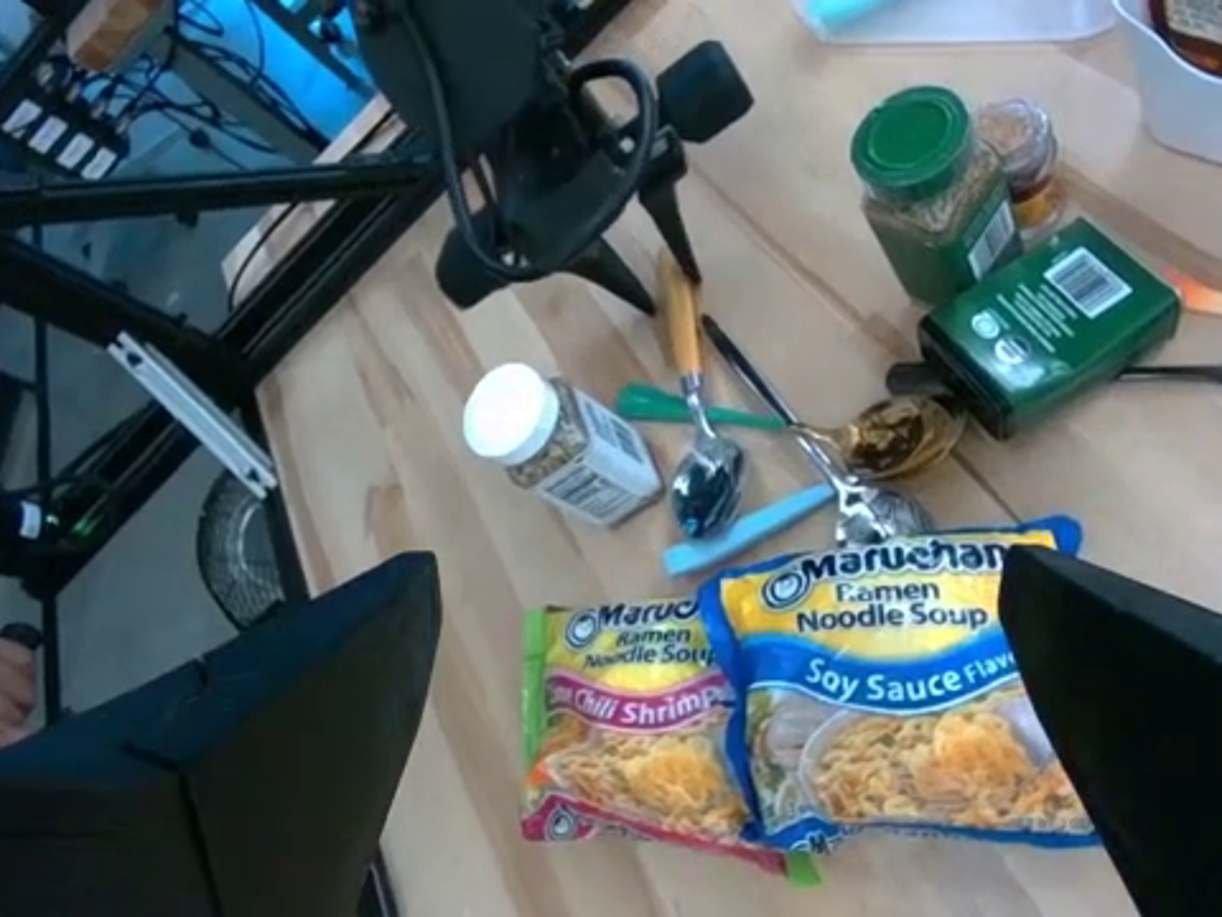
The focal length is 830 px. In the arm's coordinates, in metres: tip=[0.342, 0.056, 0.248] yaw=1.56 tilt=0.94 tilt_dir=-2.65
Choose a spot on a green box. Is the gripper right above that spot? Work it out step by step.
Green box: pixel (1037, 334)
Spot straight below the gripper: (1078, 742)
Error right in the image: about 0.018 m (as if seen from straight overhead; perspective puts the point's pixel left of the landing spot)
Error up in the image: about 0.150 m
Image right, in the arm's axes = (cos(yaw), sin(yaw)) = (cos(1.56), sin(1.56)) = (0.011, 1.000)
Image up, in the arm's axes = (-sin(yaw), cos(yaw)) = (-1.000, 0.011)
Move = error right * image right + error up * image up = 0.018 * (0.011, 1.000) + 0.150 * (-1.000, 0.011) = (-0.150, 0.020) m
Target = tip + move = (0.342, 0.056) + (-0.150, 0.020) = (0.192, 0.076) m
Length of the move = sqrt((-0.150)^2 + 0.020^2) = 0.151 m
Lined up (within 0.02 m)? 0.151 >= 0.02, so no
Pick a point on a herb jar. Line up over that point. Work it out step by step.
Herb jar: pixel (568, 449)
Spot straight below the gripper: (1078, 742)
Error right in the image: about -0.172 m
Error up in the image: about 0.127 m
Image right, in the arm's axes = (cos(yaw), sin(yaw)) = (cos(1.56), sin(1.56)) = (0.011, 1.000)
Image up, in the arm's axes = (-sin(yaw), cos(yaw)) = (-1.000, 0.011)
Move = error right * image right + error up * image up = -0.172 * (0.011, 1.000) + 0.127 * (-1.000, 0.011) = (-0.129, -0.171) m
Target = tip + move = (0.342, 0.056) + (-0.129, -0.171) = (0.213, -0.115) m
Length of the move = sqrt((-0.129)^2 + (-0.171)^2) = 0.214 m
Lined up to begin with (within 0.02 m)? 0.214 >= 0.02, so no
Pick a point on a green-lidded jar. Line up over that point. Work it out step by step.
Green-lidded jar: pixel (925, 161)
Spot straight below the gripper: (1078, 742)
Error right in the image: about 0.002 m
Error up in the image: about 0.192 m
Image right, in the arm's axes = (cos(yaw), sin(yaw)) = (cos(1.56), sin(1.56)) = (0.011, 1.000)
Image up, in the arm's axes = (-sin(yaw), cos(yaw)) = (-1.000, 0.011)
Move = error right * image right + error up * image up = 0.002 * (0.011, 1.000) + 0.192 * (-1.000, 0.011) = (-0.192, 0.004) m
Target = tip + move = (0.342, 0.056) + (-0.192, 0.004) = (0.150, 0.060) m
Length of the move = sqrt((-0.192)^2 + 0.004^2) = 0.192 m
Lined up to begin with (within 0.02 m)? 0.192 >= 0.02, so no
